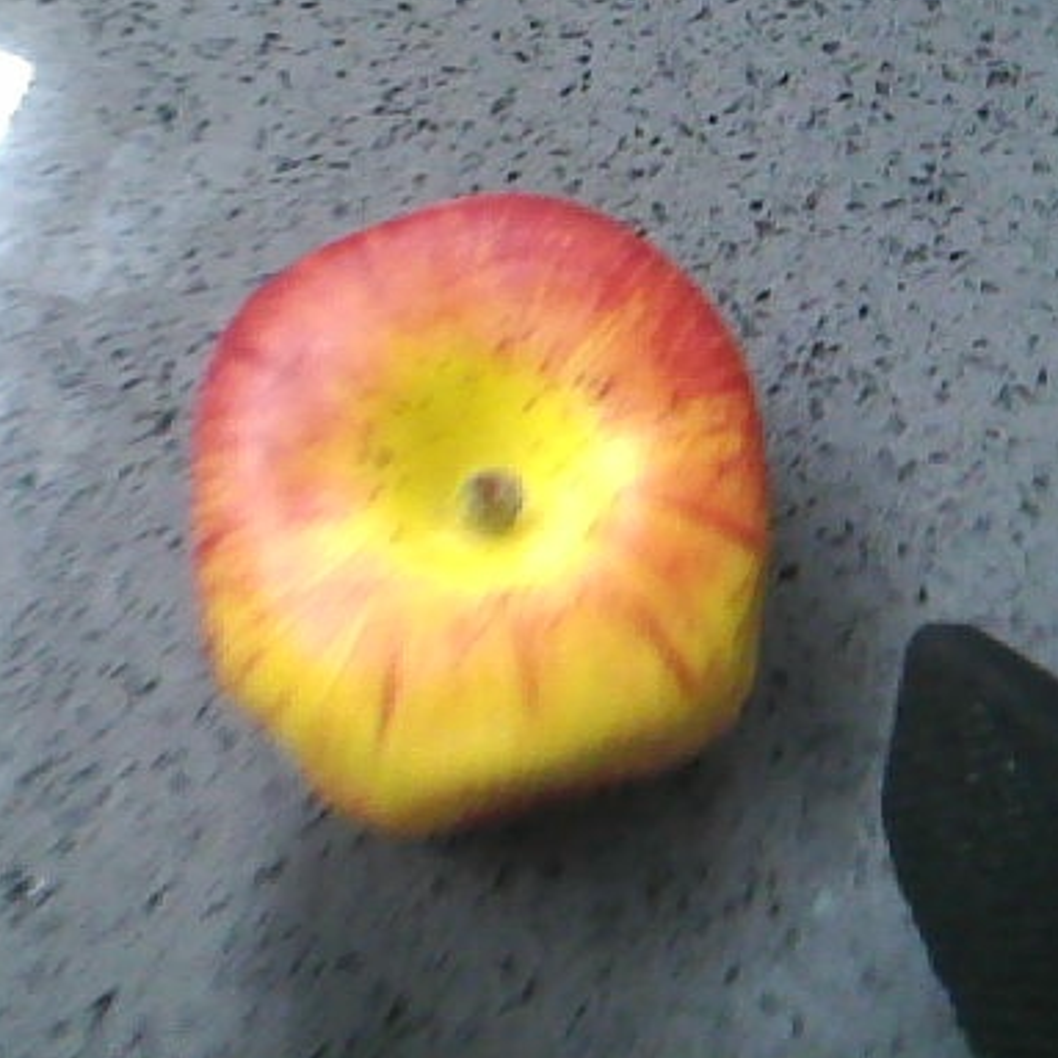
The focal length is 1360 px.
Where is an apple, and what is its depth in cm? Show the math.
Pixel: (482, 473)
Edge pixels: (400, 216), (552, 796)
Size in pixels = √((552 − 400)² + (796 − 216)²) = 600 px
Physical size ≈ 6.5 cm
Distance = focal length × physical size / size in pixels = 1360 × 6.5 / 600 = 14.7 cm
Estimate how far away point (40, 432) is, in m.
0.21
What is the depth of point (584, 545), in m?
0.14
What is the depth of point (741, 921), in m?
0.19
